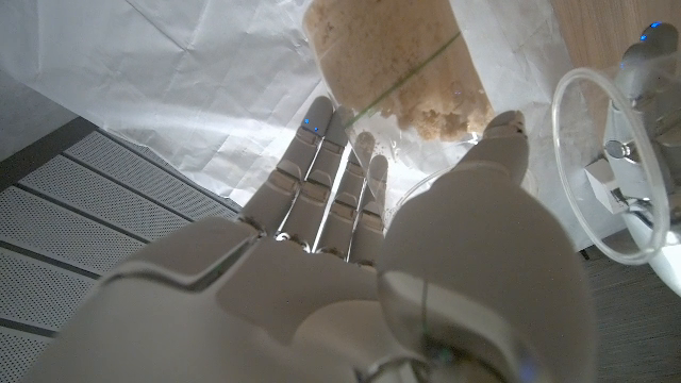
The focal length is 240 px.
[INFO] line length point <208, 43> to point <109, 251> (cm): 101.6
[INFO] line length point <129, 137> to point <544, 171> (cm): 112.4
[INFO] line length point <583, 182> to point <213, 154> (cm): 105.1
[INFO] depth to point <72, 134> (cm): 110.0
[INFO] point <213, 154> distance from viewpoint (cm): 65.4
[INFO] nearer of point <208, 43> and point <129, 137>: point <208, 43>
